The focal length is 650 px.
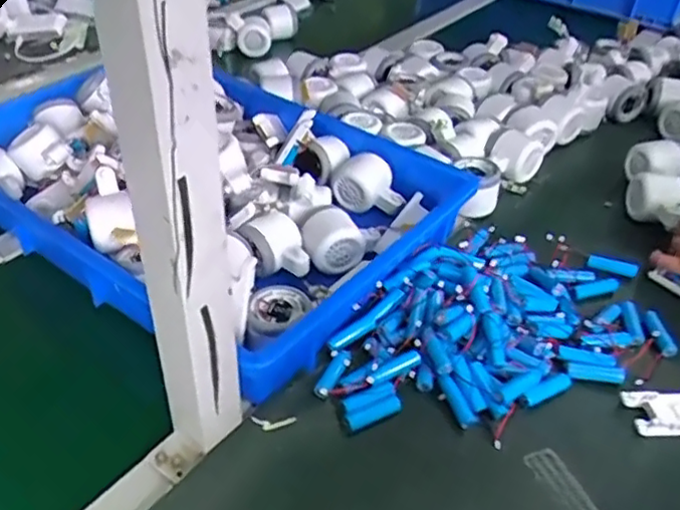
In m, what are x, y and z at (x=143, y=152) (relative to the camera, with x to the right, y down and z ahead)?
(-0.106, -0.055, 0.345)

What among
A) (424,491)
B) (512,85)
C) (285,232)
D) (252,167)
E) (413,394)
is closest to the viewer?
(424,491)

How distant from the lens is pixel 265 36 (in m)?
1.189

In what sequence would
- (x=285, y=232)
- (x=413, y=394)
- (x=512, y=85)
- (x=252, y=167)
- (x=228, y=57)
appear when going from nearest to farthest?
(x=413, y=394) < (x=285, y=232) < (x=252, y=167) < (x=512, y=85) < (x=228, y=57)

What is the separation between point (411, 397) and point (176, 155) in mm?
320

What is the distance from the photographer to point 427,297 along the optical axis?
0.615 meters

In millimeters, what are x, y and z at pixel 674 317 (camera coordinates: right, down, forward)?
(330, 62, 652)

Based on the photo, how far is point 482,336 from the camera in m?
0.588

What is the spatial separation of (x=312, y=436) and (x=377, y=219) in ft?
0.999

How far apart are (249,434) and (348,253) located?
220 mm

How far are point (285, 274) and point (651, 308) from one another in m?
0.370

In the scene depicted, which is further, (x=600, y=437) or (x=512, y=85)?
(x=512, y=85)

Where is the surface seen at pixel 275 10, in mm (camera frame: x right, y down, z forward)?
(-124, -472, 1250)

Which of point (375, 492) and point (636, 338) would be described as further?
point (636, 338)

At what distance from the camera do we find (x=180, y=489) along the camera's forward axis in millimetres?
485

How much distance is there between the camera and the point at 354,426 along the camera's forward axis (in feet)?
1.751

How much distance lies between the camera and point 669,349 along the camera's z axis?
62.1 centimetres

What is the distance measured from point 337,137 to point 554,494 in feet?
1.592

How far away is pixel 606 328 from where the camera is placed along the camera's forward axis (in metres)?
0.626

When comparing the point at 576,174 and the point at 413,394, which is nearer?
the point at 413,394

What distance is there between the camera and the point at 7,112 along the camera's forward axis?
32.67 inches

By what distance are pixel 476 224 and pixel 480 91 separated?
33.2 centimetres

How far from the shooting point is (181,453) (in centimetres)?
51.3
